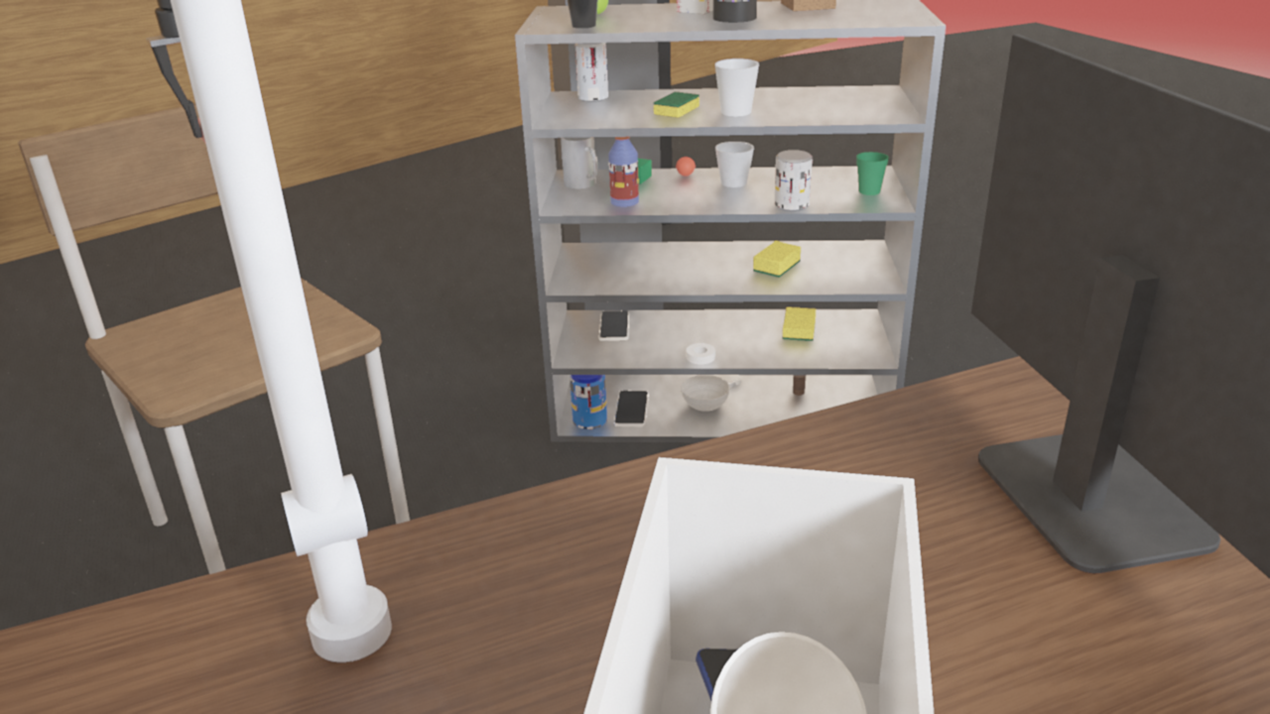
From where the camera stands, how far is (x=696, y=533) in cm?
83.2

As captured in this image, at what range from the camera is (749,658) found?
2.412 ft

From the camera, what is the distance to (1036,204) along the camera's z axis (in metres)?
1.119

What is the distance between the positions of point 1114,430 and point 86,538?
2020mm

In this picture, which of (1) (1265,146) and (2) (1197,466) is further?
(2) (1197,466)

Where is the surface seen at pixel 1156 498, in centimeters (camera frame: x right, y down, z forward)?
(56.2, 15.2, 107.8)

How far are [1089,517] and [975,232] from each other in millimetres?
2538

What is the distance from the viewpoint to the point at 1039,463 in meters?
1.140

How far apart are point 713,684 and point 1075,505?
502mm

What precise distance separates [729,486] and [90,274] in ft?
10.518

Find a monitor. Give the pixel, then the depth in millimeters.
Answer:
(1132,311), 947 millimeters

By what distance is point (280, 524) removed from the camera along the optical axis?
2154 mm

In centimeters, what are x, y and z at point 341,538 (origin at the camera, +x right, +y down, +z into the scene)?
(-25.5, 15.8, 86.9)

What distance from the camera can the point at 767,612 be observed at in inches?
33.85

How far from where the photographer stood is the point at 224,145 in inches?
27.09

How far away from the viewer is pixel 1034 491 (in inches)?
43.13

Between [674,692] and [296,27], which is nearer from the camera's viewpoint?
[674,692]

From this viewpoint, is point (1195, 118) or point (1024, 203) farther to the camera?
point (1024, 203)
